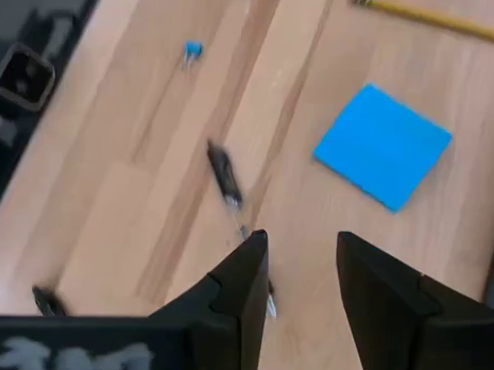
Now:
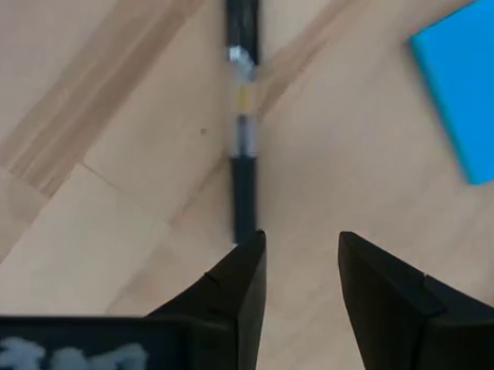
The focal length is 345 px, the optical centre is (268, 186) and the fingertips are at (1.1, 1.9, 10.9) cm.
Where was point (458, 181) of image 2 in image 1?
[385, 213]
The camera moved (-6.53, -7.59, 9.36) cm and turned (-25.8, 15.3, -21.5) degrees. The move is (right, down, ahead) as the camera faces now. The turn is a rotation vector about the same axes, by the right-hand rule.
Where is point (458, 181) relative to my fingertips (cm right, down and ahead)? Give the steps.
Match in image 1: (385, 213)
Lens distortion: small
With the camera's turn undone = (385, 213) rotated by (25.8, -15.3, 21.5) degrees = (304, 82)
Parallax in x = 304 - 458 = -154 px
Pixels from centre = 304 - 268 = 36 px
Depth = (focal length * move right - pixels from centre * move ahead) / parallax = (345 * (-6.53) - 36 * 9.36) / (-154) = (-2252.85 - 336.96) / (-154) = -2589.81 / (-154) = 16.8 cm
Right of the camera = (x - centre x) * depth / focal length = (458 - 268) * 16.8 / 345 = 9.3 cm
Down from the camera = (y - centre y) * depth / focal length = (181 - 186) * 16.8 / 345 = -0.2 cm
Offset = (right, down, depth) - fingertips = (9.3, -0.2, 16.8) - (1.1, 1.9, 10.9) = (8.2, -2.1, 5.9) cm
Would the fingertips close on that exact spot? no
